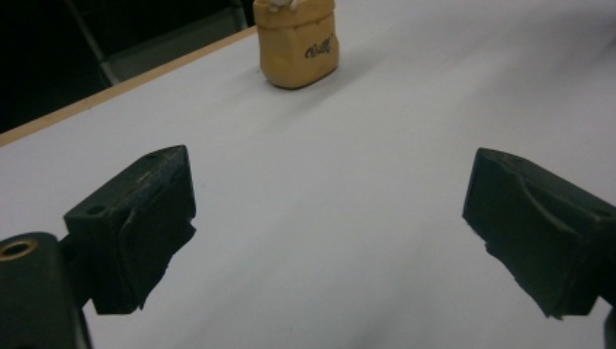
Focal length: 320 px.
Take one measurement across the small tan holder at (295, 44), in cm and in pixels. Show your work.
Physical size ≈ 7.8 cm
Opposite edges: (258, 46), (336, 38)
Size in the image = sqrt((336 - 258)^2 + (46 - 38)^2) = 78 px
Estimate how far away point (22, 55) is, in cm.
125.6
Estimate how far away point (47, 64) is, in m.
1.302
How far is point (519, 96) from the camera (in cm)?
25.5
